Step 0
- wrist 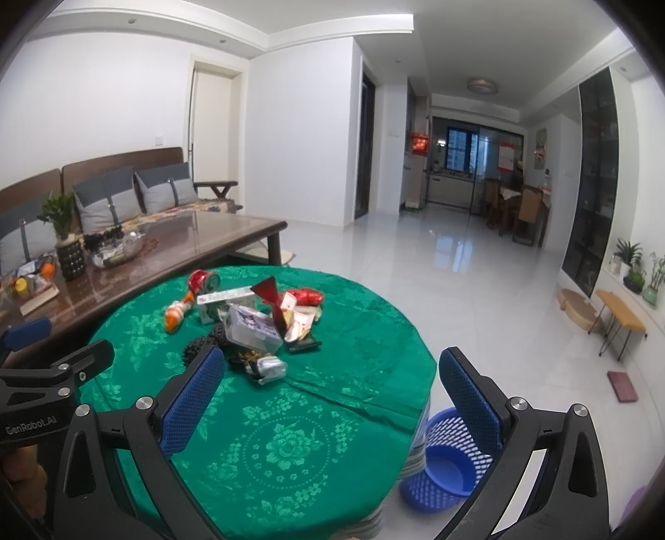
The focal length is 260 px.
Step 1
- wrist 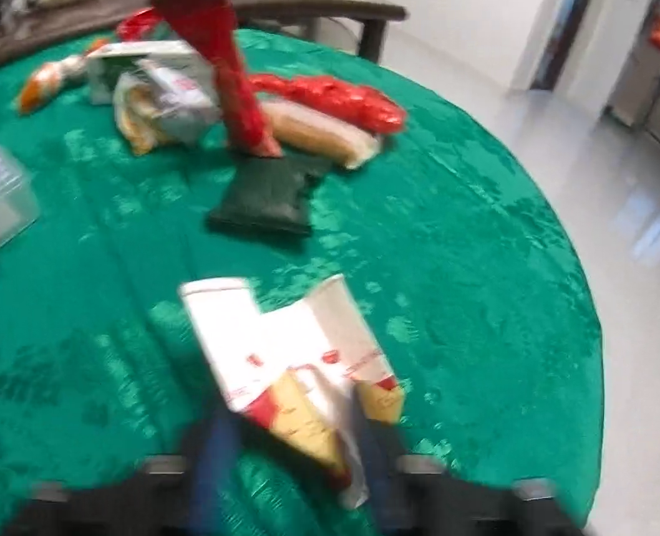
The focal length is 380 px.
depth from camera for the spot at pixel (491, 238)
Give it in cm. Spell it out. Twenty-three centimetres.
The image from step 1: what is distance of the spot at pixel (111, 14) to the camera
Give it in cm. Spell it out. Forty centimetres.
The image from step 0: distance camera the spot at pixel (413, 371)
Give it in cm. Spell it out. Thirty-seven centimetres.
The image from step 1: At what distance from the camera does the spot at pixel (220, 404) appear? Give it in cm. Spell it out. Ten centimetres.
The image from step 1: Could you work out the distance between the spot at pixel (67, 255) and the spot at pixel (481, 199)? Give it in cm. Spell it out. Twenty-six centimetres.
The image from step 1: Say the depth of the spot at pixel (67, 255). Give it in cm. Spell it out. Fifteen centimetres.
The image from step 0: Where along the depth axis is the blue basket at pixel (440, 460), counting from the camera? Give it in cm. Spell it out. Fifty-four centimetres.
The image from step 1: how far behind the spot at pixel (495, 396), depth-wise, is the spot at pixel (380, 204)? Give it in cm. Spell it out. Seven centimetres.
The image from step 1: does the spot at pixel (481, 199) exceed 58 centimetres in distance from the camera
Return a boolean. False
